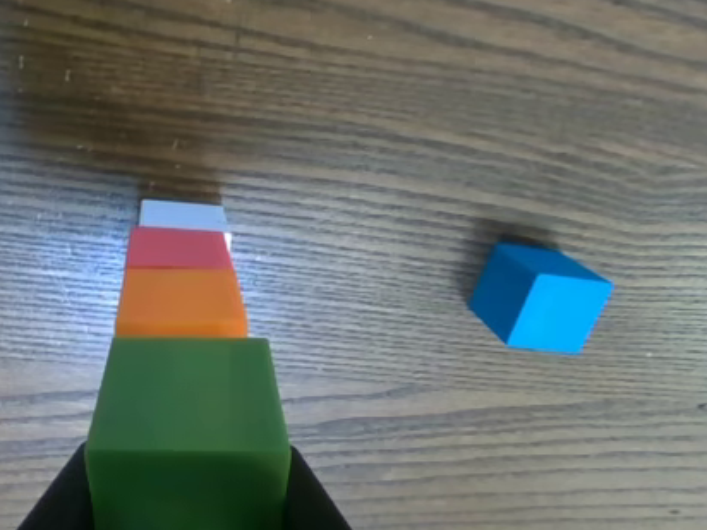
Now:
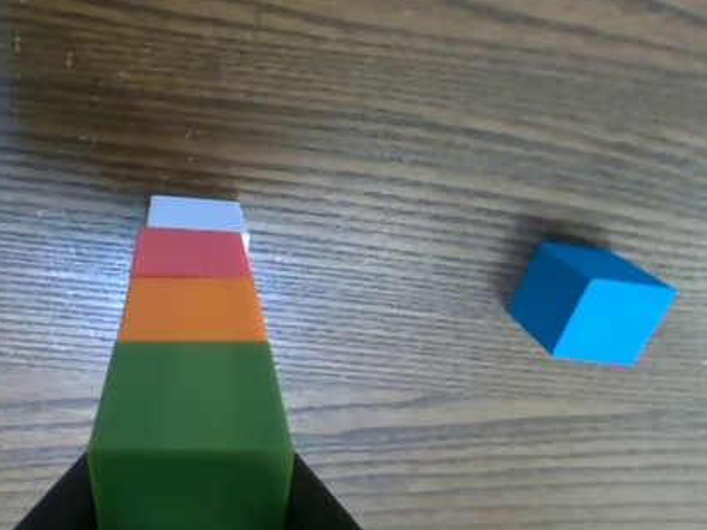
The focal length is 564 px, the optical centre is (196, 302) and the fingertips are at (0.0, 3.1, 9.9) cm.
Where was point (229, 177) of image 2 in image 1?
[213, 183]
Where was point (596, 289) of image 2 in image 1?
[542, 283]
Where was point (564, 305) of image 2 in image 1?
[516, 299]
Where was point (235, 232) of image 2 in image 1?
[220, 231]
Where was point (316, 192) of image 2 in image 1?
[292, 197]
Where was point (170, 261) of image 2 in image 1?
[161, 258]
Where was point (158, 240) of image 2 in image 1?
[150, 239]
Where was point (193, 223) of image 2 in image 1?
[180, 224]
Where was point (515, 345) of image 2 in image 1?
[477, 339]
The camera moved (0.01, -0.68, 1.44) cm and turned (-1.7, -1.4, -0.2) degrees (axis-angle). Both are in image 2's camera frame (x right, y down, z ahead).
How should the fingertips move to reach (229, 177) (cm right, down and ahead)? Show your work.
Same point in image 1: (213, 183)
Lens distortion: small
Corrected for the turn = (213, 183) rotated by (1.7, 1.4, 0.2) degrees = (227, 165)
Shift in y = 165 - 177 = -12 px
Pixels from centre = 165 - 302 = -137 px
Depth = (focal length · move down - pixels from centre · move ahead) / shift = (564 · (-0.68) - (-137) · 1.44) / (-12) = (-383.52 - (-197.28)) / (-12) = -186.24 / (-12) = 15.5 cm
Right of the camera = (x - centre x) · depth / focal length = (229 - 196) · 15.5 / 564 = 0.9 cm
Down from the camera = (y - centre y) · depth / focal length = (177 - 302) · 15.5 / 564 = -3.4 cm
From the fingertips = (right, down, depth) - fingertips = (0.9, -3.4, 15.5) - (0.0, 3.1, 9.9) = (0.9, -6.5, 5.6) cm
Would closing now pinch that exact spot? no
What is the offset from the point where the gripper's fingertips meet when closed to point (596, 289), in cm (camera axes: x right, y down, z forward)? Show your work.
Same point in image 1: (542, 283)
Lens distortion: small
Corrected for the turn = (542, 283) rotated by (1.7, 1.4, 0.2) degrees = (562, 267)
Shift in x = 562 - 596 = -34 px
Pixels from centre = 562 - 196 = 366 px
Depth = (focal length · move right - pixels from centre · move ahead) / shift = (564 · 0.01 - 366 · 1.44) / (-34) = (5.64 - 527.04) / (-34) = -521.4 / (-34) = 15.3 cm
Right of the camera ≈ 11.0 cm
Down from the camera ≈ -0.4 cm
From the fingertips = (right, down, depth) - fingertips = (11.0, -0.4, 15.3) - (0.0, 3.1, 9.9) = (11.0, -3.5, 5.4) cm
Would closing now pinch that exact spot? no
